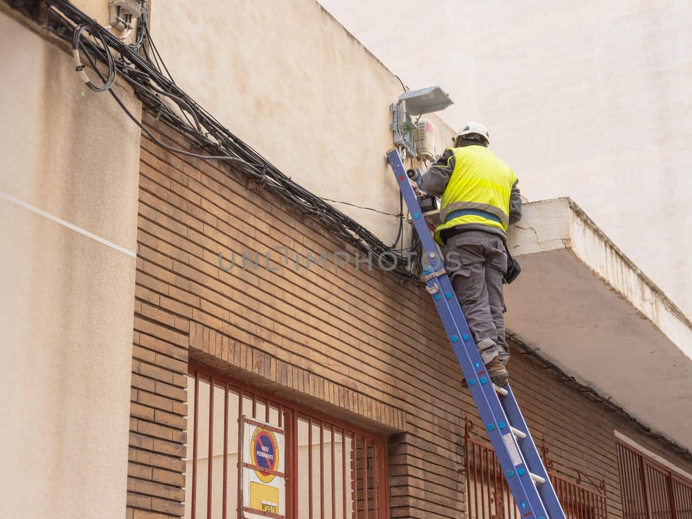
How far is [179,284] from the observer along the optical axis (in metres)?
5.26

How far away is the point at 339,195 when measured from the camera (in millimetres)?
7003

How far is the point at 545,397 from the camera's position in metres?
9.53

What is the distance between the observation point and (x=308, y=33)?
7.00 meters

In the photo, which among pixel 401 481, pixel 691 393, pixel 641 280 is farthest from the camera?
pixel 691 393

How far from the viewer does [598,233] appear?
307 inches

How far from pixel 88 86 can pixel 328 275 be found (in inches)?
90.2

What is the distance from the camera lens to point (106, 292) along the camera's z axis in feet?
15.5

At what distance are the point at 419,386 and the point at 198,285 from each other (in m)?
2.52

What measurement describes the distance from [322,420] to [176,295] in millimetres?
1746

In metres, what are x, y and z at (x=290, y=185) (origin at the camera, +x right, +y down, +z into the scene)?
(-0.33, -0.44, 6.32)

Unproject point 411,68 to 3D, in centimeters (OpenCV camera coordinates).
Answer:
(96, -278, 1560)

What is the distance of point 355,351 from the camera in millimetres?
6782

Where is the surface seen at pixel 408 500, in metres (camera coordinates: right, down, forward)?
(0.40, 1.56, 6.91)

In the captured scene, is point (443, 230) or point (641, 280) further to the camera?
point (641, 280)

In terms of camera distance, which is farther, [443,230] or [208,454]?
[443,230]

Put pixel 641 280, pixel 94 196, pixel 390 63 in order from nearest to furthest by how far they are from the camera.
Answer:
pixel 94 196
pixel 641 280
pixel 390 63

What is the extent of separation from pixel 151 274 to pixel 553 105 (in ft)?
36.0

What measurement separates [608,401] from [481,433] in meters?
3.12

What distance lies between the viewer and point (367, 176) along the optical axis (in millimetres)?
7395

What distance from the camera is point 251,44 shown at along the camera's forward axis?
6.33 meters

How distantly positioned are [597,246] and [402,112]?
1.73 meters

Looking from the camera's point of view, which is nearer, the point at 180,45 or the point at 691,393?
the point at 180,45
